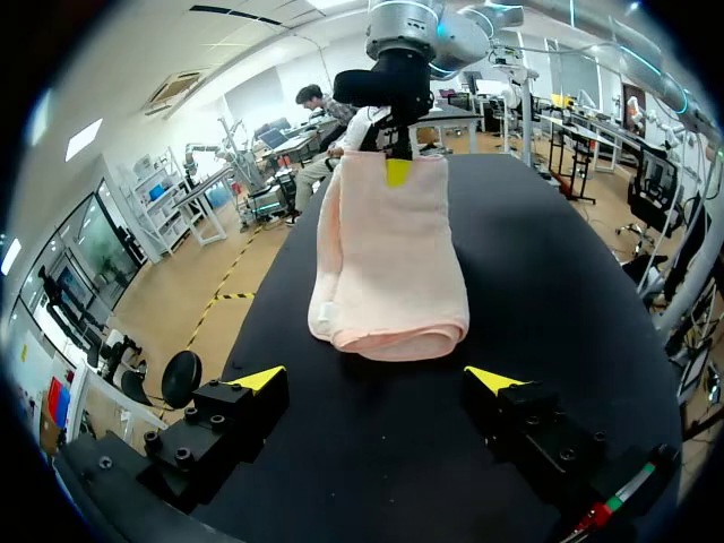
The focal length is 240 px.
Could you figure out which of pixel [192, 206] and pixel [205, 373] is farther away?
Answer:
Farther: pixel [192, 206]
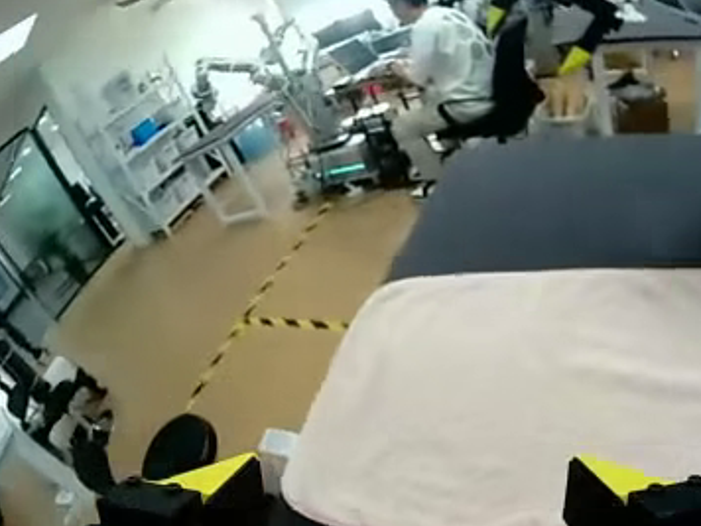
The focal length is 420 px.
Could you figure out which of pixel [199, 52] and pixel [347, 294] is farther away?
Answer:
Farther: pixel [199, 52]
